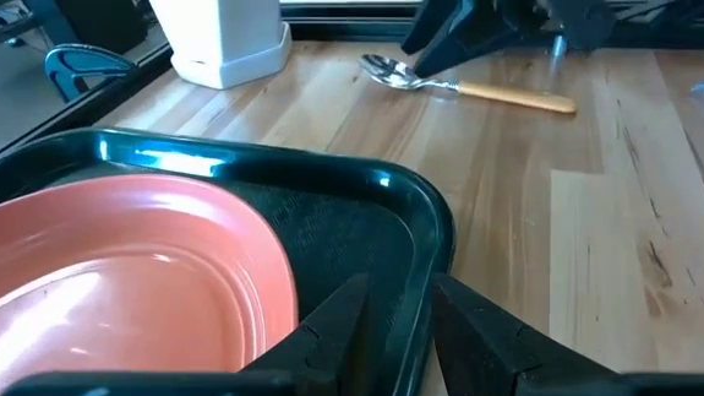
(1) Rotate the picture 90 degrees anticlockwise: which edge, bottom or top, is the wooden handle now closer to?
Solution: Top.
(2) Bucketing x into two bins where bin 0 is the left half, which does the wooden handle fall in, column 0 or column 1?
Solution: Column 1.
